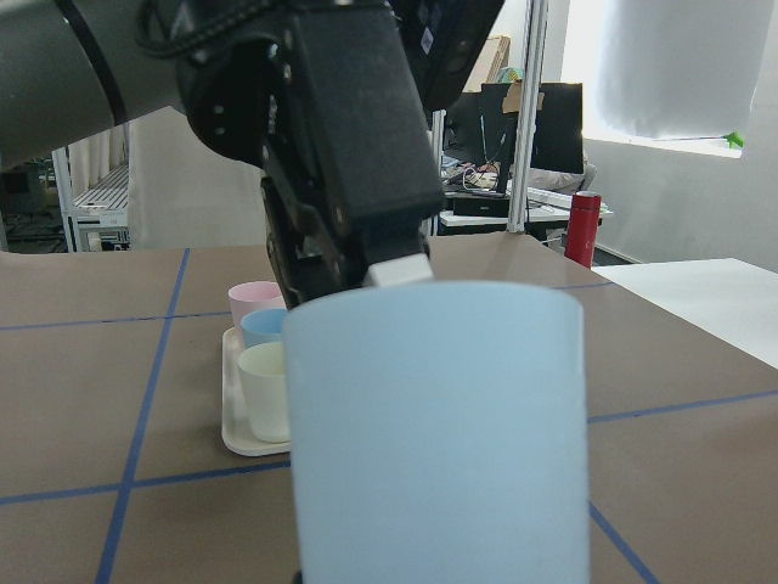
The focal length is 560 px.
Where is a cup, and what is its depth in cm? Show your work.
Location: (260, 364)
Edge pixels: (260, 344), (266, 441)
Apparent size = √((266 - 260)² + (441 - 344)²) = 97 px
Actual size ≈ 10.2 cm
Distance from the camera = focal length × actual size / apparent size = 560 × 10.2 / 97 = 58.9 cm
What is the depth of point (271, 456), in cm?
55.4
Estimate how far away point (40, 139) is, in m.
0.275
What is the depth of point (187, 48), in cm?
22.8
